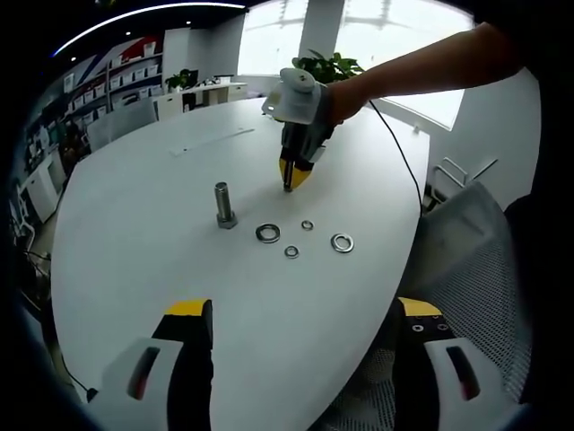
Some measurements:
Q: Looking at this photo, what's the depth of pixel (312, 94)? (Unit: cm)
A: 19.4 cm from the camera.
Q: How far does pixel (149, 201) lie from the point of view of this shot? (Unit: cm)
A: Its depth is about 28.1 cm.
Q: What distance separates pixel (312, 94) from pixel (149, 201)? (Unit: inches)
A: Best guess: 13.3 in.
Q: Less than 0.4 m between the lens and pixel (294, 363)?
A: yes
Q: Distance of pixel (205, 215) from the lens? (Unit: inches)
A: About 10.9 in from the camera.
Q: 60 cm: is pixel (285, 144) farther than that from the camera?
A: no
